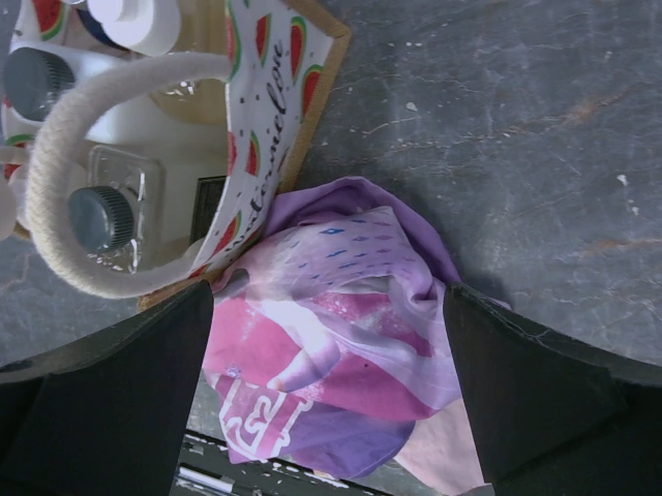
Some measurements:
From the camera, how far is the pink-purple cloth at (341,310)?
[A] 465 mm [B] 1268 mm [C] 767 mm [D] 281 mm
D
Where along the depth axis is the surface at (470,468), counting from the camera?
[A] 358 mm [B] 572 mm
A
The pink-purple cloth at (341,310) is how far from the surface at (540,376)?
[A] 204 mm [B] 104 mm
A
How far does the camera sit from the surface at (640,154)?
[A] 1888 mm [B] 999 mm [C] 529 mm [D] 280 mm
D
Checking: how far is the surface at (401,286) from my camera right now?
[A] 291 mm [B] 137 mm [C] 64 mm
A
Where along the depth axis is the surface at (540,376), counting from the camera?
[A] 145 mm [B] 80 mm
B
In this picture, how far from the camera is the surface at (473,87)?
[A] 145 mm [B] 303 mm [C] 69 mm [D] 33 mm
B
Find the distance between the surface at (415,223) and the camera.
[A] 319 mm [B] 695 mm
A
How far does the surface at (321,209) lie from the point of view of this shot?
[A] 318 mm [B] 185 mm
A
